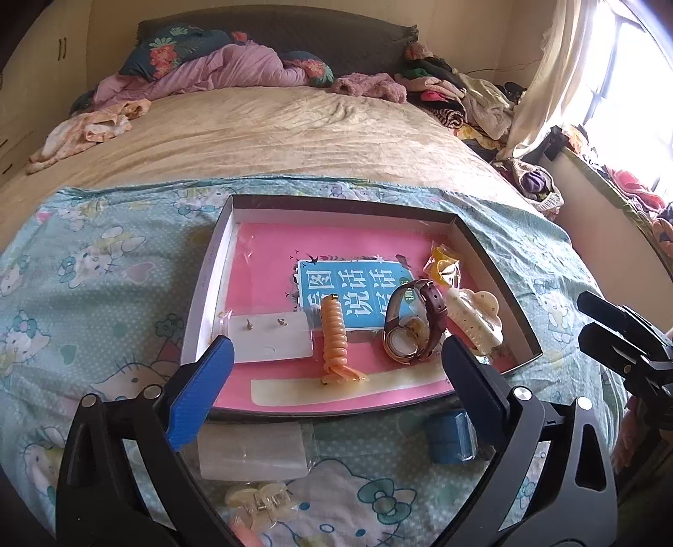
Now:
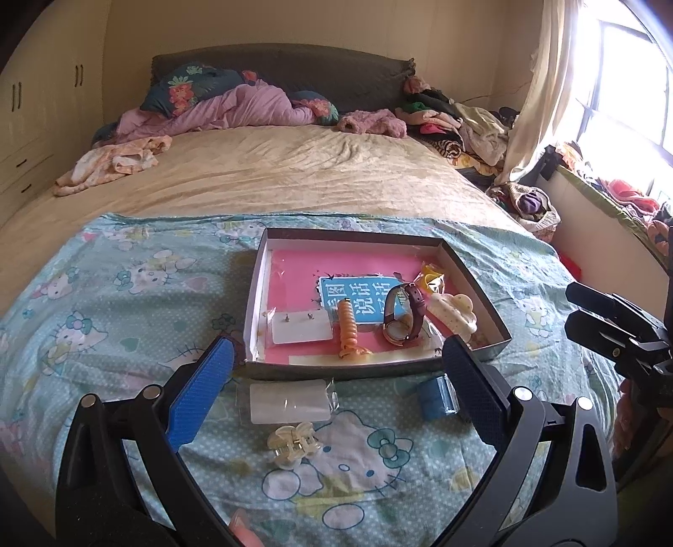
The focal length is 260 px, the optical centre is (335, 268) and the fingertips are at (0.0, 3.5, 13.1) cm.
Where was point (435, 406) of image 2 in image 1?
[449, 450]
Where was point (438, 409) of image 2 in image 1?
[454, 455]
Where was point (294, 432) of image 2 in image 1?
[257, 495]
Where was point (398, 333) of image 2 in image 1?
[403, 346]
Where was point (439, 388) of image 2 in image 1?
[457, 430]
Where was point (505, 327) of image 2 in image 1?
[534, 336]
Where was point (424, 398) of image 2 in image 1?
[435, 439]
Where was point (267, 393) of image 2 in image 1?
[220, 439]
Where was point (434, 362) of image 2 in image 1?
[452, 393]
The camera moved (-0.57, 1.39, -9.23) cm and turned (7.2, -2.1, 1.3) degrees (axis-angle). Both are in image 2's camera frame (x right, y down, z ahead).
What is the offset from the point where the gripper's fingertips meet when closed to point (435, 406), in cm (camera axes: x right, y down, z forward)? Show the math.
In image 1: (449, 450)
Lens distortion: too large to triangulate
Depth by eye ≈ 21.4 cm
Right of the camera ≈ 9.7 cm
Down from the camera ≈ 13.4 cm
Offset = (right, down, depth) - fingertips = (9.7, 13.4, 21.4) - (0.0, 3.5, 13.1) = (9.7, 9.9, 8.3) cm
Between the fingers? no
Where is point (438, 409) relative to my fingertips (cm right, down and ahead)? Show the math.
In image 1: (454, 455)
Lens distortion: too large to triangulate
Depth by eye ≈ 21.0 cm
Right of the camera ≈ 10.0 cm
Down from the camera ≈ 13.6 cm
Offset = (right, down, depth) - fingertips = (10.0, 13.6, 21.0) - (0.0, 3.5, 13.1) = (10.0, 10.1, 7.9) cm
Between the fingers? no
